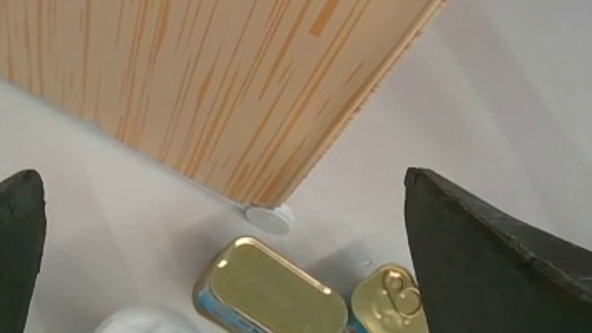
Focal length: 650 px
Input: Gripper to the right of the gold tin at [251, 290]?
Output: No
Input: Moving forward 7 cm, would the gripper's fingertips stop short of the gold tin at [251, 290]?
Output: Yes
